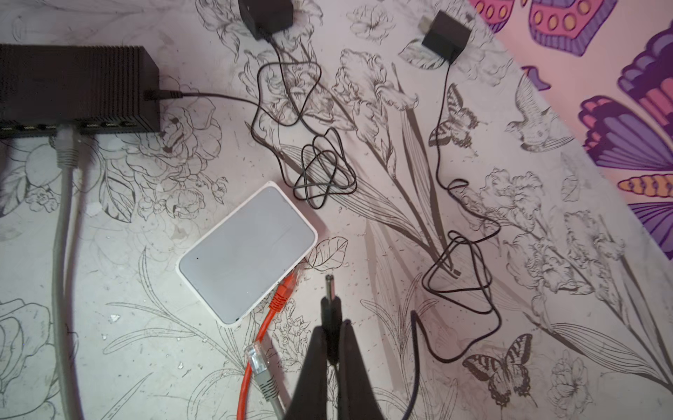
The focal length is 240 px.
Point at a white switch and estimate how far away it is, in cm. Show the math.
Pixel: (247, 251)
Edge pixels: (220, 222), (276, 285)
Apparent size = √((276 - 220)² + (285 - 222)²) = 84 px
Real size ≈ 6.9 cm
Depth = focal length · real size / apparent size = 240 · 6.9 / 84 = 19.7 cm
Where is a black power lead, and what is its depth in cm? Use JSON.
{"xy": [163, 95], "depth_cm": 21.9}
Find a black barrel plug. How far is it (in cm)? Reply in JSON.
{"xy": [330, 308], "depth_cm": 9.1}
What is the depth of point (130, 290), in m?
0.20
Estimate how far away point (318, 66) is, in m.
0.28
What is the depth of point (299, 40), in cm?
27.9
